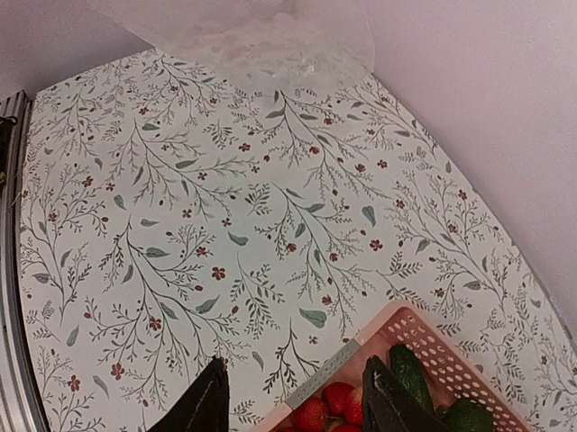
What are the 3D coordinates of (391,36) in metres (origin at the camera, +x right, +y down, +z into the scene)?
(0.197, -0.343, 0.503)

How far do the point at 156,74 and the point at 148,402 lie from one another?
1.869ft

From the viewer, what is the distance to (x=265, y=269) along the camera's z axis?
357 millimetres

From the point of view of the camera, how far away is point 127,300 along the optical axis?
1.043ft

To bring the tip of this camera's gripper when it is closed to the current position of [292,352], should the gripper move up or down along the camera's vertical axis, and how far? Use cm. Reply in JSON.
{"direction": "down", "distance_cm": 9.8}

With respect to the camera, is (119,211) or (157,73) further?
(157,73)

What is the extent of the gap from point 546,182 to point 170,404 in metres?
0.568

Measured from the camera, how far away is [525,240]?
40.6 cm

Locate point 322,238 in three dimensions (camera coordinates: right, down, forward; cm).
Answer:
(4.1, 3.1, 38.6)

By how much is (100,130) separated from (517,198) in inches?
27.70

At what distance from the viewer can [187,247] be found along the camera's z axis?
361 mm

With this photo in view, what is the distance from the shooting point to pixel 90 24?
49.5 cm

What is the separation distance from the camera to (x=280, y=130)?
18.68 inches

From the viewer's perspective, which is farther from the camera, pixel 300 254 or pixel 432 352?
pixel 300 254

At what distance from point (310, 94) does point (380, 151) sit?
17.1cm

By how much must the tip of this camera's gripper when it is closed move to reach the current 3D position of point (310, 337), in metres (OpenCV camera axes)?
(0.022, 0.085, 0.227)

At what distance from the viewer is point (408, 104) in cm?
54.5

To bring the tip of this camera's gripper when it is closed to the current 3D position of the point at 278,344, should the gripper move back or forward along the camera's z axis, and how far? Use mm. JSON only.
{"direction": "forward", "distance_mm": 220}

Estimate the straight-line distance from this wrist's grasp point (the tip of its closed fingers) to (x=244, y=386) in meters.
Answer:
0.238

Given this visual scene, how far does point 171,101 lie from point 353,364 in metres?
0.498

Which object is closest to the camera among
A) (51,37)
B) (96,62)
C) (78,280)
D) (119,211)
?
(78,280)

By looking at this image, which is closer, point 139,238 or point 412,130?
point 139,238

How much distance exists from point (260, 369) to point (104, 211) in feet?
0.960

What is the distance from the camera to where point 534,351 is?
0.319 m

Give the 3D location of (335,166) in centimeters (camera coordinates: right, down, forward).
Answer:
(6.8, -7.1, 44.9)

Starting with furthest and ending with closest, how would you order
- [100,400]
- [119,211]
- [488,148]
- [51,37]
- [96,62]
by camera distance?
[96,62] → [51,37] → [488,148] → [119,211] → [100,400]

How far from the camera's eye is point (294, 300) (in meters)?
0.342
